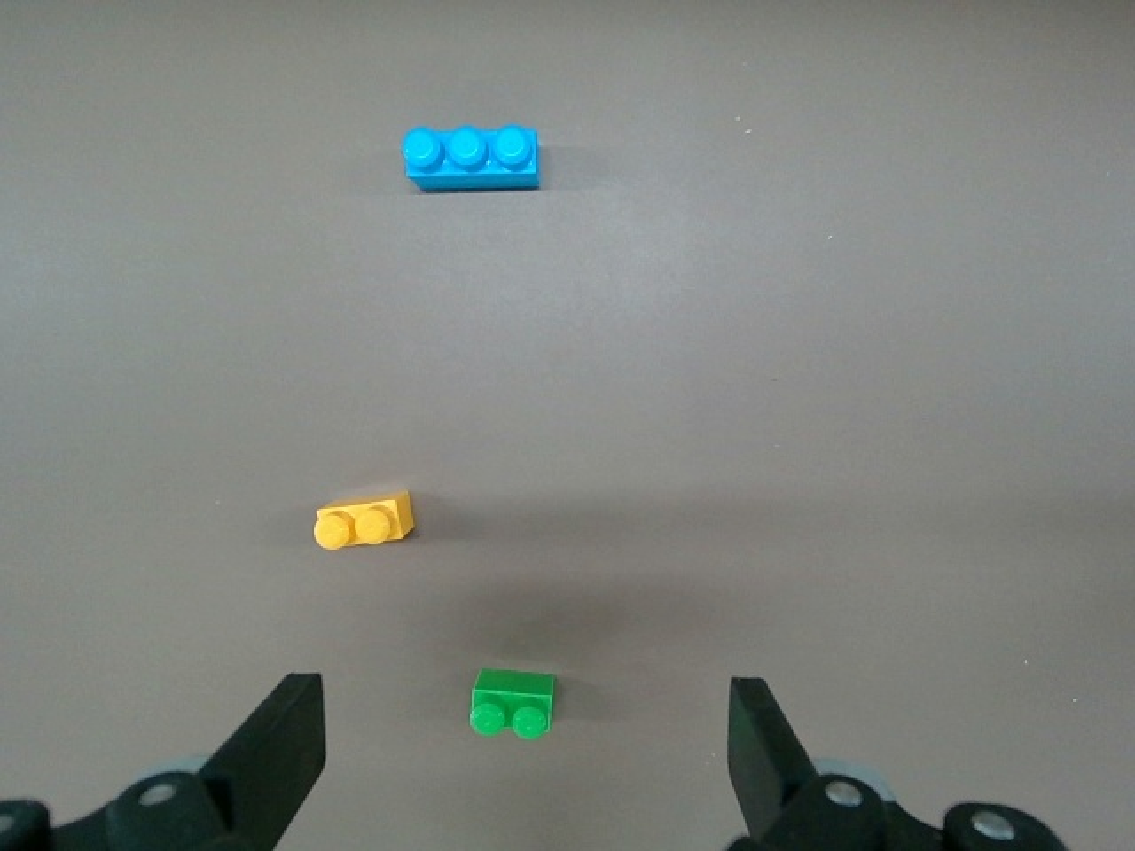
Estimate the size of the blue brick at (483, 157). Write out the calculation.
True size ~ 9.4 cm
Edges: (405, 160), (538, 156)
Size in the image = sqrt((538 - 405)**2 + (160 - 156)**2) = 133 px
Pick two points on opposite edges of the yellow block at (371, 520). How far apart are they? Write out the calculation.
True size ~ 7.1 cm
Edges: (315, 529), (411, 514)
Size in the image = sqrt((411 - 315)**2 + (529 - 514)**2) = 97 px
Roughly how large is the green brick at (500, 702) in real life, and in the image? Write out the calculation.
True size ~ 6.2 cm
Edges: (473, 700), (552, 707)
Size in the image = sqrt((552 - 473)**2 + (707 - 700)**2) = 79 px
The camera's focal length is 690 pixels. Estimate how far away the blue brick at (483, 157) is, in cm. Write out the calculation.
Depth = focal length * true size / size in the image = 690 * 9.4 / 133 = 48.8 cm
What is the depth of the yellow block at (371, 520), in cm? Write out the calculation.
Depth = focal length * true size / size in the image = 690 * 7.1 / 97 = 50.5 cm
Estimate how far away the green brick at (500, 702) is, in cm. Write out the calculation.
Depth = focal length * true size / size in the image = 690 * 6.2 / 79 = 54.2 cm
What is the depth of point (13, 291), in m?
0.545
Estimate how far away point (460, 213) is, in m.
0.533
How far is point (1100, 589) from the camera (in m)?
0.553
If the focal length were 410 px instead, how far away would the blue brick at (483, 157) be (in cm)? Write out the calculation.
Depth = focal length * true size / size in the image = 410 * 9.4 / 133 = 29.0 cm
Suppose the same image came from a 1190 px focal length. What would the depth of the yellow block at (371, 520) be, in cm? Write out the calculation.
Depth = focal length * true size / size in the image = 1190 * 7.1 / 97 = 87.1 cm
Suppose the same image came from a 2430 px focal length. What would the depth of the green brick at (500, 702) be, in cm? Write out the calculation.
Depth = focal length * true size / size in the image = 2430 * 6.2 / 79 = 190.7 cm
